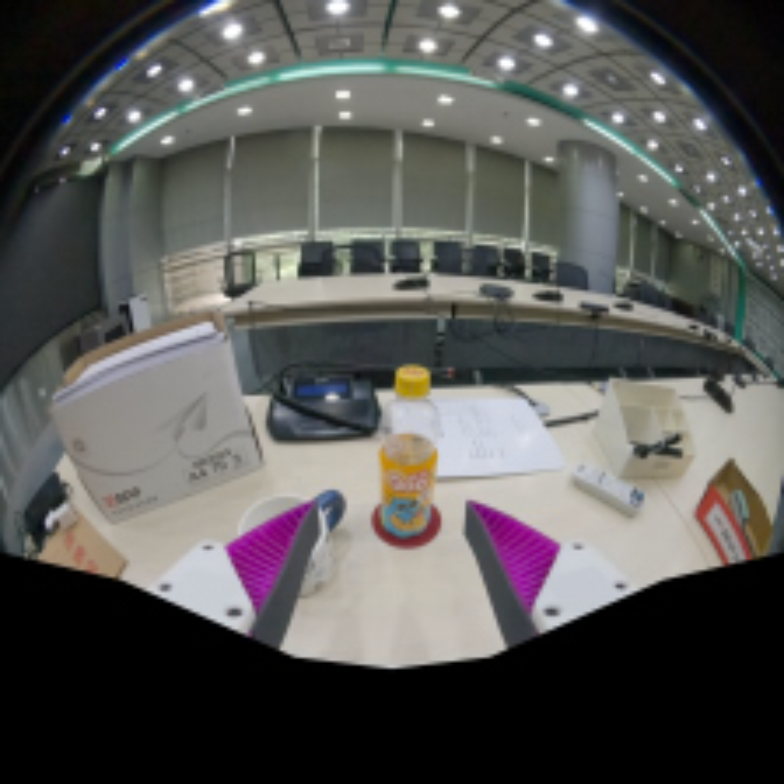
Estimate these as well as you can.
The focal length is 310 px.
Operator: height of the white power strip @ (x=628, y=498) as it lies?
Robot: 26 millimeters.
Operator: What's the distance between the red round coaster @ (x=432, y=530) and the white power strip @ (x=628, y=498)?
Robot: 314 millimeters.
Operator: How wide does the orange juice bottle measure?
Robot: 50 millimeters.
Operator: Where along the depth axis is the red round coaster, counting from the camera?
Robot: 360 millimeters.
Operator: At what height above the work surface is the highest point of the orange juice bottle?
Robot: 215 millimeters.
